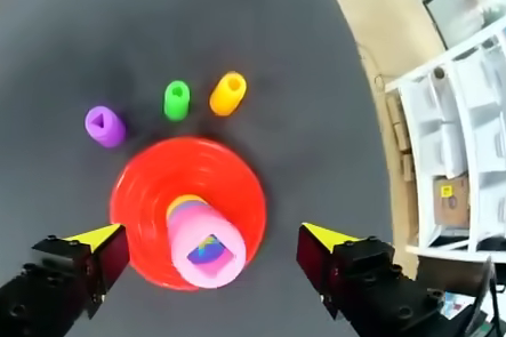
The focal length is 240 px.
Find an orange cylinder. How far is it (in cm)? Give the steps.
Pixel: (229, 93)
Edge pixels: (215, 87), (239, 101)
Apparent size = sqrt((239 - 215)^2 + (101 - 87)^2) = 28 px
Actual size ≈ 2.9 cm
Depth = focal length * actual size / apparent size = 240 * 2.9 / 28 = 24.9 cm
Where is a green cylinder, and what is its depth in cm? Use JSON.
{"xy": [178, 90], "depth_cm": 23.6}
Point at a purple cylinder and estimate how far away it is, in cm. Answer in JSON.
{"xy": [104, 127], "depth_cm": 21.1}
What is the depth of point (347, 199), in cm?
30.3
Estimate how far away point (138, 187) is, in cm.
23.7
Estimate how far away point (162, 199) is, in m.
0.239
